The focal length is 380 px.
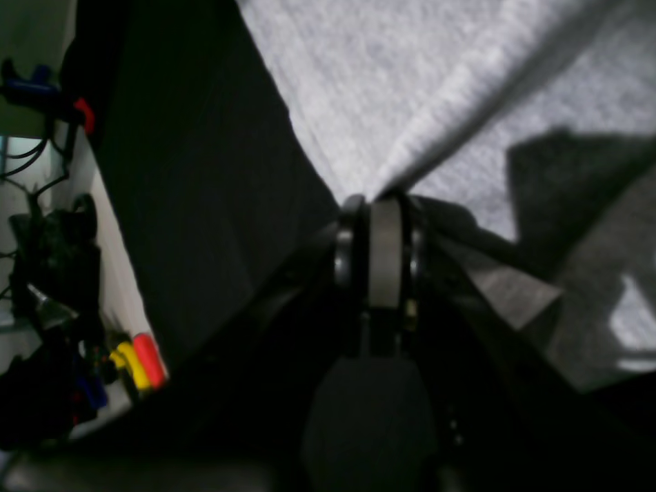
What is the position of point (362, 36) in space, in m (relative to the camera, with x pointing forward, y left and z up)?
(0.182, -0.017, 0.102)

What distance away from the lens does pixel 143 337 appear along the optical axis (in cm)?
47.9

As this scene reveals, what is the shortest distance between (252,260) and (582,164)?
0.227 meters

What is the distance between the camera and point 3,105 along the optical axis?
2.221 ft

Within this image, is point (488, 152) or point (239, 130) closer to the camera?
point (488, 152)

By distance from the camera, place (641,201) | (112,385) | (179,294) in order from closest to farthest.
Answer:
(641,201), (179,294), (112,385)

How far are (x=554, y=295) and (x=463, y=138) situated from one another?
0.064 metres

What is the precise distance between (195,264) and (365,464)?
237mm

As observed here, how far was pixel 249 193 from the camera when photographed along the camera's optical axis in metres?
0.281

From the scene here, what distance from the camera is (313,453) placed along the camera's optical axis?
24.9 cm

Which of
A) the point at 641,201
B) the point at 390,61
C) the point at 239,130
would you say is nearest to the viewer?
the point at 641,201

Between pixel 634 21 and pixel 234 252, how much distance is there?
274mm

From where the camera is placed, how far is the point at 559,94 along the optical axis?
0.114 meters

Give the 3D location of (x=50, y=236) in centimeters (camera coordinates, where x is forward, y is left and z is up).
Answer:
(60.4, 40.2, 1.4)

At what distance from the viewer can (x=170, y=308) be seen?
1.388 ft

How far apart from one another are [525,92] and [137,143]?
0.446 meters

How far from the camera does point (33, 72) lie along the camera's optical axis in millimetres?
653

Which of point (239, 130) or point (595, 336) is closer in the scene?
point (595, 336)

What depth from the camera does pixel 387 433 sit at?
19.3 cm

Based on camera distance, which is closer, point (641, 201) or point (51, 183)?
point (641, 201)

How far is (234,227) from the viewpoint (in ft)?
0.998

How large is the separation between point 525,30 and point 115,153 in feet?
1.744

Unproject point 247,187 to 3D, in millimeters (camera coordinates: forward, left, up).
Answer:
(282, 56, 42)
